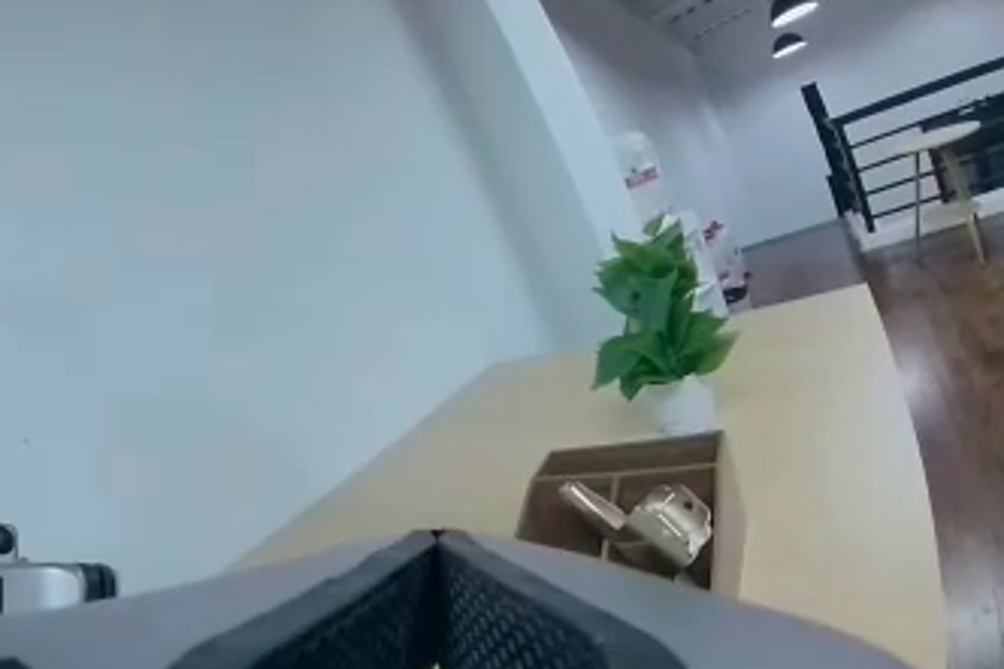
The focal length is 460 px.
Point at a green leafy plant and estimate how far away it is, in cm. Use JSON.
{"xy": [666, 343], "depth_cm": 52.7}
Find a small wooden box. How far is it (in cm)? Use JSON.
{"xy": [618, 473], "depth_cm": 41.7}
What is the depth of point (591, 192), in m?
1.54
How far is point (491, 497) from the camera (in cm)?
67.1
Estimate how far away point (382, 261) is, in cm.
112.7
